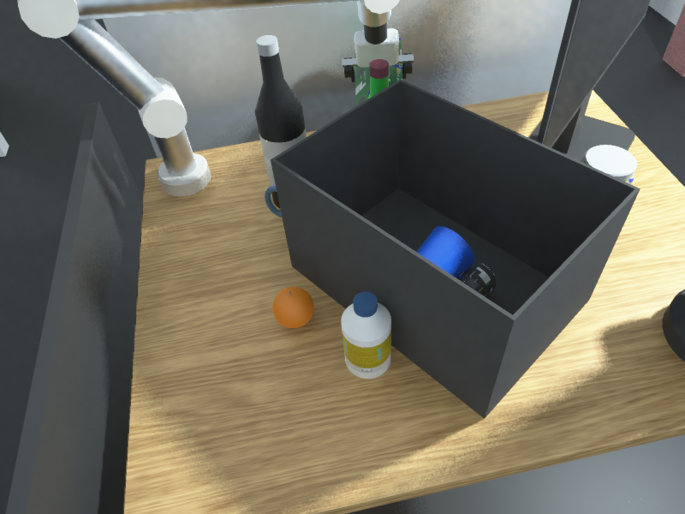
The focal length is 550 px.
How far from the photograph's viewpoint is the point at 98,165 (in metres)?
0.945

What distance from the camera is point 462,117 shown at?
2.588 feet

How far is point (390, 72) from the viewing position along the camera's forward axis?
42.11 inches

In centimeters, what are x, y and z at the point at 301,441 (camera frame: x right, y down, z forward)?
(-5.2, 23.6, 70.0)

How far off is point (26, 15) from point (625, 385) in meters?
0.931

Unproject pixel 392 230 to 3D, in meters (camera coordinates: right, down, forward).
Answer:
(0.085, -0.046, 0.933)

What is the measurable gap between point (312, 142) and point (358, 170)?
0.135m

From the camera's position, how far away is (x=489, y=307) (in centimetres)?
55.9

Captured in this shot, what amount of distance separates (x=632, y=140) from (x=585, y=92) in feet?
0.797

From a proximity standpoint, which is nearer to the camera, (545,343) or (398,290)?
(398,290)

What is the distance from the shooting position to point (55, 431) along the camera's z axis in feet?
2.023

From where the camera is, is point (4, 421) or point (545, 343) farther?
point (4, 421)

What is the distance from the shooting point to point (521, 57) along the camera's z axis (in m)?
1.272

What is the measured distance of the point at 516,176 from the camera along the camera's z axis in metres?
0.777

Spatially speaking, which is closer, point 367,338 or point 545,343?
point 367,338

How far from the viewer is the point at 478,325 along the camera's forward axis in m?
0.592

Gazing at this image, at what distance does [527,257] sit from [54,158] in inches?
91.02

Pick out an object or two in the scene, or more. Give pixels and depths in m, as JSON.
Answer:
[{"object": "monitor", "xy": [580, 73], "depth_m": 0.780}, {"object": "bottle", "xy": [366, 337], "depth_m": 0.682}]
